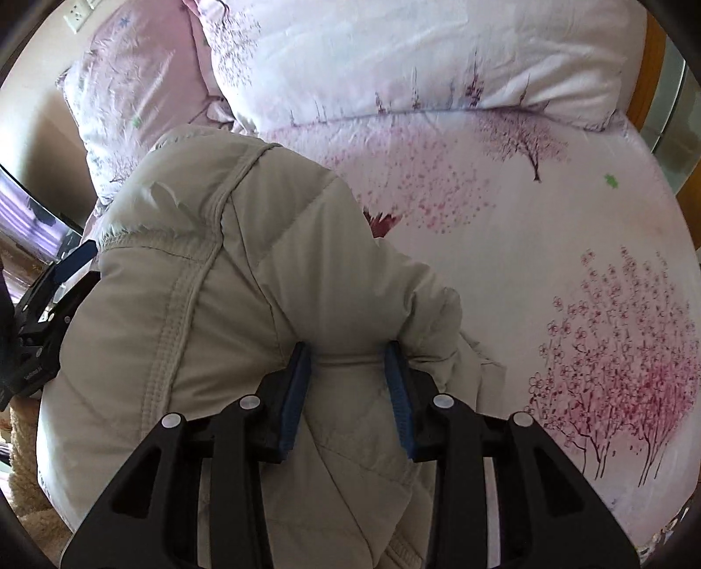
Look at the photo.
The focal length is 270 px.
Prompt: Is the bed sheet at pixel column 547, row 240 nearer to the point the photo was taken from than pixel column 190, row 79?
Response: yes

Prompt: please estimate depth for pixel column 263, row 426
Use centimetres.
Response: 6.7cm

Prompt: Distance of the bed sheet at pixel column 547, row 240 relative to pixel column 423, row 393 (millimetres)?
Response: 175mm

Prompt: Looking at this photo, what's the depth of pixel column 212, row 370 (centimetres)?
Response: 9.7cm

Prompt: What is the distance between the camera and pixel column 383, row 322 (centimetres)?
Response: 10.8cm

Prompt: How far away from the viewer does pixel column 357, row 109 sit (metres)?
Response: 0.258m

